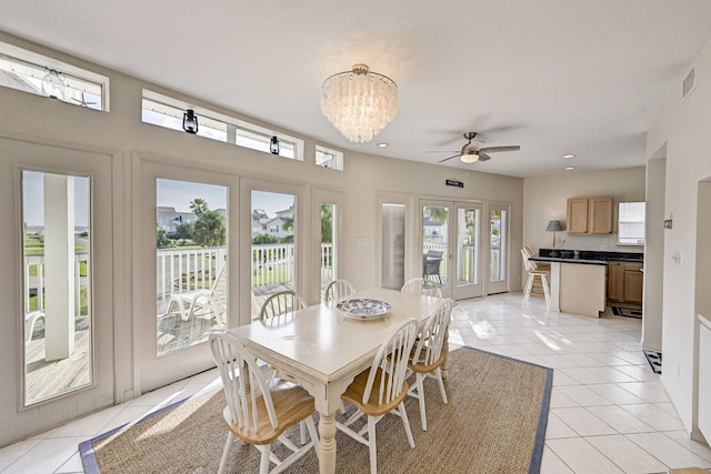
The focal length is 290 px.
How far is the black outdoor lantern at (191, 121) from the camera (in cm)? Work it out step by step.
Edges: (190, 109), (190, 133)
Actual size ≈ 22.7 cm
Size in pixels = 133 − 109 = 24 px
Distance = focal length × actual size ÷ size in pixels = 290 × 22.7 ÷ 24 = 274.3 cm
